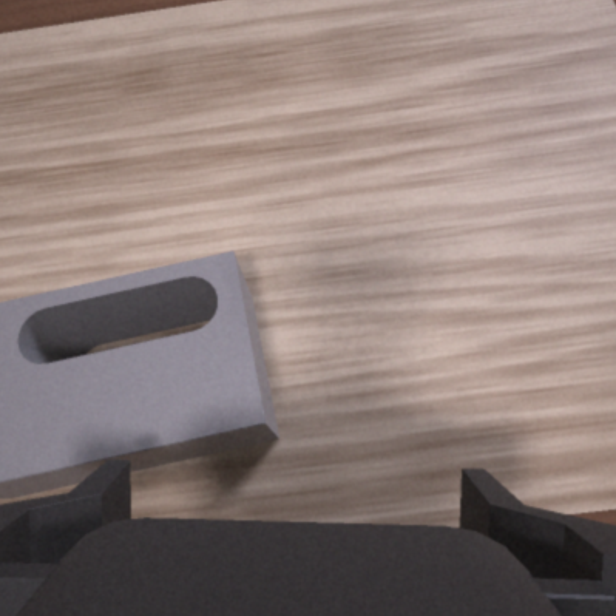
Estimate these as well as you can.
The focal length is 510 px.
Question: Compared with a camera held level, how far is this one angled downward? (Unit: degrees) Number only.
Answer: 70

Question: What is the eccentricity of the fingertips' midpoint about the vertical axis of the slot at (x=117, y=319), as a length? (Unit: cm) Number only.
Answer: 10.0

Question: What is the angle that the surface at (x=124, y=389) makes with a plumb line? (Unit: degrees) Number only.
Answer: 90

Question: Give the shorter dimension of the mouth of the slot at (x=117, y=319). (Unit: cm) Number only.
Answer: 2.5

